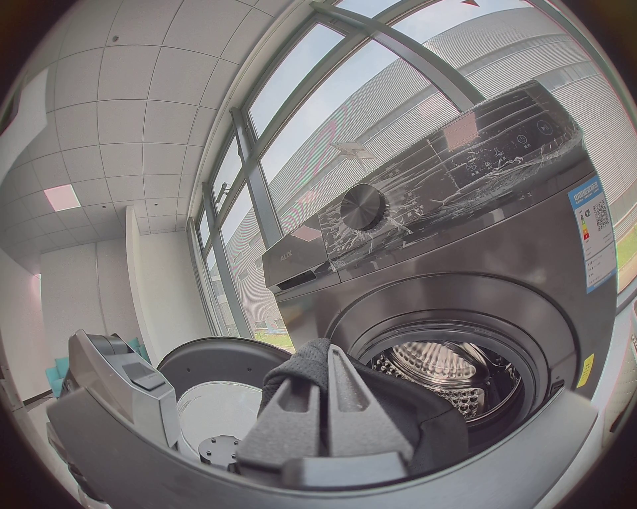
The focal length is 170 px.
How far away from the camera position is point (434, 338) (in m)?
0.18

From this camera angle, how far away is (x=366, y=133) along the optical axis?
2.669ft

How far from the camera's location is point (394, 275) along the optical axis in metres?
0.20

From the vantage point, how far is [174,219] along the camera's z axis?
9.675 ft

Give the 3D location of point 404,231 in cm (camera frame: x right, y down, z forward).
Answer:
(9.7, -2.6, 18.3)

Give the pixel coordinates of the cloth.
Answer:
(425, 418)

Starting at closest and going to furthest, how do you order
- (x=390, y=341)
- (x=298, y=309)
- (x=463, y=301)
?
(x=463, y=301) → (x=390, y=341) → (x=298, y=309)

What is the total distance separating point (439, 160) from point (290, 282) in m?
0.32

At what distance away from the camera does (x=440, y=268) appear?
167 mm

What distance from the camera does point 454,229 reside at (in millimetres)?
150

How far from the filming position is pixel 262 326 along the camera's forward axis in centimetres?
196.4

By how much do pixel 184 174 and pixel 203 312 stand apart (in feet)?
8.58

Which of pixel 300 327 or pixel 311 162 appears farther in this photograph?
pixel 311 162

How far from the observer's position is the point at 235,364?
0.873 ft

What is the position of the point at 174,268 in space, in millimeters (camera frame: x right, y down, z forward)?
(-3038, 294, 2949)

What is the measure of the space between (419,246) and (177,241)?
175.77 inches

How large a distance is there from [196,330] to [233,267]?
1825mm

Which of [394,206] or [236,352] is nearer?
[394,206]
